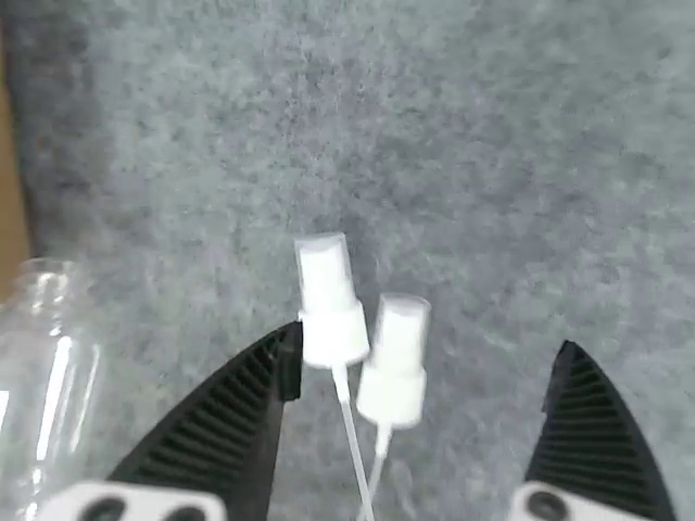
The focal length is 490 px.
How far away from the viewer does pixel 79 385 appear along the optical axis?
0.595 ft

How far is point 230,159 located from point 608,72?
5.25 inches

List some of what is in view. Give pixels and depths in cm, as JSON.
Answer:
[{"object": "bottle", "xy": [43, 358], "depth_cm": 17.8}]

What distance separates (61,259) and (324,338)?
97 mm

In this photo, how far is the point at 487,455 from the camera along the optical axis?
0.20 metres

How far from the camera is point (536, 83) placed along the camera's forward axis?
16.9cm

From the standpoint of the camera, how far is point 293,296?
179 mm

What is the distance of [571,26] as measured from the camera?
166mm

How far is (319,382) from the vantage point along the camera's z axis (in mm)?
185

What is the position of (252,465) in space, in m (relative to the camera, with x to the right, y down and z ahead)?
(-0.019, 0.037, 0.090)

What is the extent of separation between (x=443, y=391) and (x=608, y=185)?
0.10m

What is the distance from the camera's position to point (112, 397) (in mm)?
183

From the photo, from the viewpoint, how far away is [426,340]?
0.604ft

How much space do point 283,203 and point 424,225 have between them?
0.166 feet

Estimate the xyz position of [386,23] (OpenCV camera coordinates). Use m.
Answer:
(0.010, -0.080, 0.164)
